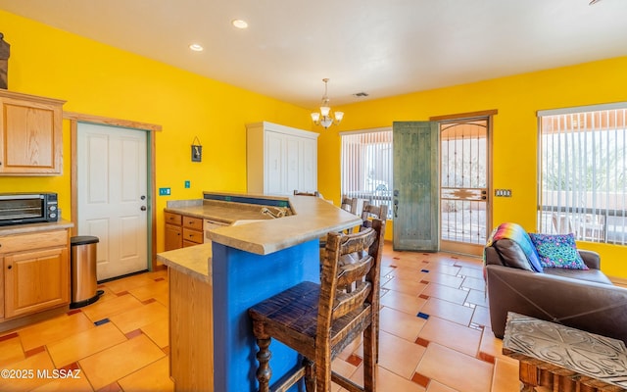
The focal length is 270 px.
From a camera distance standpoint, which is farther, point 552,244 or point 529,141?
point 529,141

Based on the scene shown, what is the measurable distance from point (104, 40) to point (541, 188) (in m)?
6.25

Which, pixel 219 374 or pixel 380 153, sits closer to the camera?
pixel 219 374

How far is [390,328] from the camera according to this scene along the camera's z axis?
7.99 feet

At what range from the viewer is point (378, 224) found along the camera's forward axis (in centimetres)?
128

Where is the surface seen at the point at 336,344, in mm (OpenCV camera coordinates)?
(92, 592, 1087)

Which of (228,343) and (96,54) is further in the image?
(96,54)

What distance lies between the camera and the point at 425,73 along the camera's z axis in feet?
14.0

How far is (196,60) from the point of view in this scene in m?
3.78

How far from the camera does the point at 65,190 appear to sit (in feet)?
10.1

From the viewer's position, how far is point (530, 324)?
1.73 metres

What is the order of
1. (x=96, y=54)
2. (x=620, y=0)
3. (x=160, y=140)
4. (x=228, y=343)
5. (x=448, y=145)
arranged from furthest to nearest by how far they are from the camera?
(x=448, y=145) > (x=160, y=140) > (x=96, y=54) > (x=620, y=0) > (x=228, y=343)

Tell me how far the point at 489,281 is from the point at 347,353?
1.34 metres

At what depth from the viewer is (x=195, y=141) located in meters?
4.30

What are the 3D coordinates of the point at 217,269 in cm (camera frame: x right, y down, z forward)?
(-39, 30, 111)

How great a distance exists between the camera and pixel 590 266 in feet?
9.21

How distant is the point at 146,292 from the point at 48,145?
1812 millimetres

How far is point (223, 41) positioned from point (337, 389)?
3673 millimetres

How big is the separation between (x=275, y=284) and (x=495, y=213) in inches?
175

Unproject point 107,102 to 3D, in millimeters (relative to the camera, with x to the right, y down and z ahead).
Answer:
(-2535, -1150, 3352)

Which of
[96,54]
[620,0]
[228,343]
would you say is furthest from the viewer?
[96,54]

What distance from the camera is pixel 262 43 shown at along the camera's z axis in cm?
332

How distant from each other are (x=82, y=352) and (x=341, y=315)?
2248 mm
